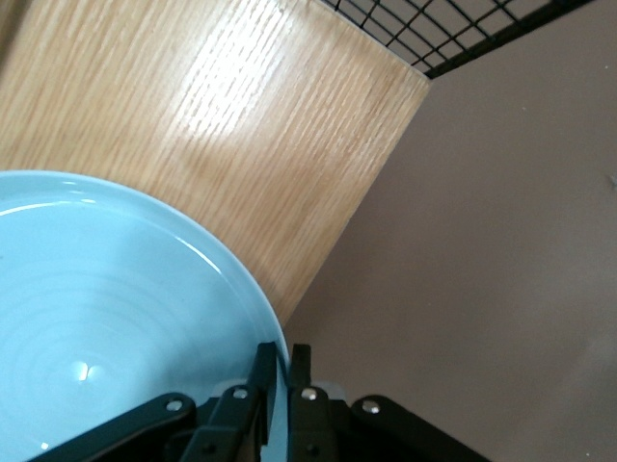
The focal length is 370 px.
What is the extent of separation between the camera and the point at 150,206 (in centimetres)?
14.4

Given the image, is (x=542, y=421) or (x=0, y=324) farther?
(x=542, y=421)

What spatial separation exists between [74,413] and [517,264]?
0.355 m

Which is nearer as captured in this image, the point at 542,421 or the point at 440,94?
the point at 440,94

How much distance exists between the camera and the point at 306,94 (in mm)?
147

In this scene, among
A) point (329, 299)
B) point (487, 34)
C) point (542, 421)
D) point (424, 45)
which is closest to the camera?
point (487, 34)

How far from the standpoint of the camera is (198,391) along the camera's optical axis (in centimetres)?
16.3

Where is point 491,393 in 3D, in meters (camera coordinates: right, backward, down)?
(0.185, -0.379, 0.165)

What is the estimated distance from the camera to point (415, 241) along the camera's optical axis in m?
0.336

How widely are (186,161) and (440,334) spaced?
30.1 centimetres

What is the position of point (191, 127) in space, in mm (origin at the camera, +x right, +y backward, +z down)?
(-47, -147, -42)

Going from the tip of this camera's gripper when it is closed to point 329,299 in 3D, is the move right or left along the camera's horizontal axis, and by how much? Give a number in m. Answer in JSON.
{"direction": "right", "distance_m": 0.028}

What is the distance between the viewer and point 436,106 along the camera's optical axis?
0.311m

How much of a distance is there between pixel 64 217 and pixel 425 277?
0.948 ft

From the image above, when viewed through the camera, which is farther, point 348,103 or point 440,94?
point 440,94

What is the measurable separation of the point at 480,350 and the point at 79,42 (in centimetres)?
39.0

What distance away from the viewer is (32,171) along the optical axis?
0.444 ft

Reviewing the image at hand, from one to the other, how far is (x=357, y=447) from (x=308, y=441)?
0.086ft

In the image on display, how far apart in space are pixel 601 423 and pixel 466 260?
0.827 feet

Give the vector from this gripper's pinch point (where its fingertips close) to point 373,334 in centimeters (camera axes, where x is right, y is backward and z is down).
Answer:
(7.0, -18.9, 3.7)

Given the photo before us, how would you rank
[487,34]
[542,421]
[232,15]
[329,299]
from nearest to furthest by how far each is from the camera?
[232,15] < [487,34] < [329,299] < [542,421]

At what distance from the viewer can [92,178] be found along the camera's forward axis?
0.454 ft

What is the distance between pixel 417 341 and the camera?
14.11 inches

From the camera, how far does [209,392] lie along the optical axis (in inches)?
6.46

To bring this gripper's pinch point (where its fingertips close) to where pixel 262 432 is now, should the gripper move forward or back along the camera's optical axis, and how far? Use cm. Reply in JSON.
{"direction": "back", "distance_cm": 3.7}

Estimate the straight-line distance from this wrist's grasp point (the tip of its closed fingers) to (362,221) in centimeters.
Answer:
18.7

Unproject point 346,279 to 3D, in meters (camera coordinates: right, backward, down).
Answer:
(0.032, -0.339, 0.043)
